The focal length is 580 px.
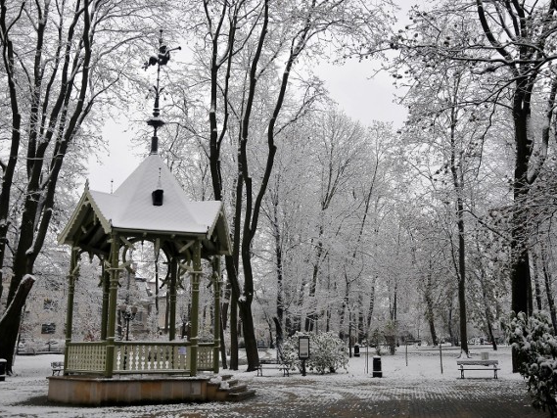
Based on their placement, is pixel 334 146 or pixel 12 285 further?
pixel 334 146

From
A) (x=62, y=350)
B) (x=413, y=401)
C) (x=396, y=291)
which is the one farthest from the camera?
(x=62, y=350)

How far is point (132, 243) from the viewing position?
1412cm

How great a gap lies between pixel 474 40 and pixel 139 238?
8759 mm

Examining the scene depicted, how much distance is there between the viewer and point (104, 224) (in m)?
13.6

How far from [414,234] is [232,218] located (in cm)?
1306

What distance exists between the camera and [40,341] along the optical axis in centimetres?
4871

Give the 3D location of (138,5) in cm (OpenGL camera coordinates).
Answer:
(-543, 791, -2242)

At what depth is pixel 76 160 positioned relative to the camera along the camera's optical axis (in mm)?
28903

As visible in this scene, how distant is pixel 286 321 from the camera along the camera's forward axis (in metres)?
31.5

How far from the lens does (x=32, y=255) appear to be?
67.6 ft

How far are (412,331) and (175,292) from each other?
5804 cm

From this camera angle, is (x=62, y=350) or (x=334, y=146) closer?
(x=334, y=146)

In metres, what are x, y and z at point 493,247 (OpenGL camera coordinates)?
(7.77, -1.38, -21.06)

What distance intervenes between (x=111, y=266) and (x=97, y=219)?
1.40 metres

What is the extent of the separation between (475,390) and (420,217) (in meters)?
19.6

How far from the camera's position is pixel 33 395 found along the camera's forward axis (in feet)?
48.8

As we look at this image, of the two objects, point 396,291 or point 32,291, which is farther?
point 396,291

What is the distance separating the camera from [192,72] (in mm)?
26606

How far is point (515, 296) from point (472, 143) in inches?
328

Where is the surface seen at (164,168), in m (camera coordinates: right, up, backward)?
(-3.10, 1.09, -15.77)

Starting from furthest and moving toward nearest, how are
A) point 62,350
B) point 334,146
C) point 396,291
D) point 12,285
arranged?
1. point 62,350
2. point 396,291
3. point 334,146
4. point 12,285

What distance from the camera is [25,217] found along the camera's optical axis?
21.4m
